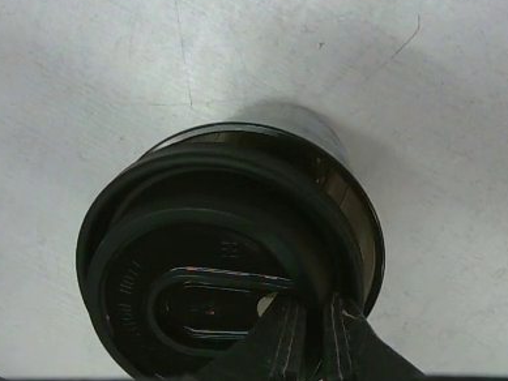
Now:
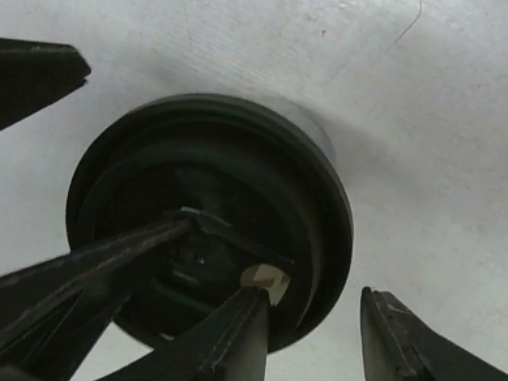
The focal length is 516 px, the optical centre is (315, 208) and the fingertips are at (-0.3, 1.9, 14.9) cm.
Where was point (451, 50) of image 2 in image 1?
[446, 66]
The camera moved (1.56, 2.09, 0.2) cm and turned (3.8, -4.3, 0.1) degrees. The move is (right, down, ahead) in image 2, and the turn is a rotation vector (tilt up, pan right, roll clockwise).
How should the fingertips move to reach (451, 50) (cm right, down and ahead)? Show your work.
Match in image 1: (446, 66)
Lens distortion: small
With the camera's turn undone = (446, 66) rotated by (-3.8, 4.3, -0.1) degrees = (485, 99)
Parallax in y = 99 - 50 = 49 px
Pixels from centre = 99 - 208 = -109 px
Depth = (focal length * move down - pixels from centre * move ahead) / parallax = (516 * 2.09 - (-109) * 0.2) / 49 = (1078.44 - (-21.8)) / 49 = 1100.24 / 49 = 22.5 cm
Right of the camera = (x - centre x) * depth / focal length = (451 - 315) * 22.5 / 516 = 5.9 cm
Down from the camera = (y - centre y) * depth / focal length = (50 - 208) * 22.5 / 516 = -6.9 cm
From the fingertips = (right, down, depth) - fingertips = (5.9, -6.9, 22.5) - (-0.3, 1.9, 14.9) = (6.2, -8.8, 7.6) cm
Between the fingers? no
